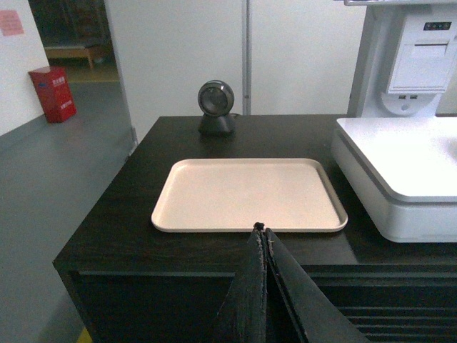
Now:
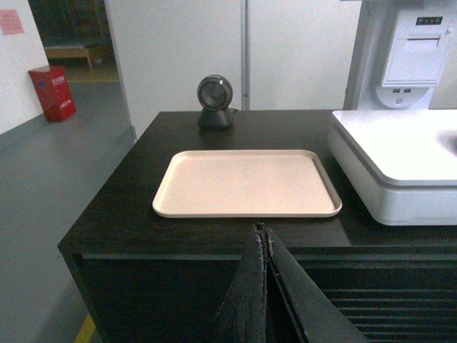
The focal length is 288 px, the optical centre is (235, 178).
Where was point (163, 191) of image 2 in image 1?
[162, 203]
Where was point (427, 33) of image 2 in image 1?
[435, 38]
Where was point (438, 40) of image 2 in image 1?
[446, 46]
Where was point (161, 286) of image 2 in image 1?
[160, 303]
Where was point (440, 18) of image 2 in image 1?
[449, 23]
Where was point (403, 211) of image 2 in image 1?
[412, 228]
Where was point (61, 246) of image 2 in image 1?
[56, 263]
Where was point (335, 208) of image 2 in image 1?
[341, 222]
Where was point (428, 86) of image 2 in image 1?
[435, 92]
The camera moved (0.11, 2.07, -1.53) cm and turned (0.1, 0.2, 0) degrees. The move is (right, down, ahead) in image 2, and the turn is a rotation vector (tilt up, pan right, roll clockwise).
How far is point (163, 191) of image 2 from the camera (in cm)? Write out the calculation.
In image 1: (162, 203)
Lens distortion: small
Corrected for the turn = (162, 203) rotated by (-0.1, -0.2, 0) degrees = (161, 204)
Parallax in y = 204 - 191 = 13 px
Pixels from centre = 204 - 178 = 26 px
Depth = (focal length * move down - pixels from centre * move ahead) / parallax = (288 * 2.07 - 26 * (-1.53)) / 13 = (596.16 - (-39.78)) / 13 = 635.94 / 13 = 48.9 cm
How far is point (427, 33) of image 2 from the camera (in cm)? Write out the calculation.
In image 1: (435, 38)
Lens distortion: small
Corrected for the turn = (435, 38) rotated by (-0.1, -0.2, 0) degrees = (433, 39)
Parallax in x = 433 - 427 = 6 px, too small to triangulate
Depth by eye ~ 55.8 cm
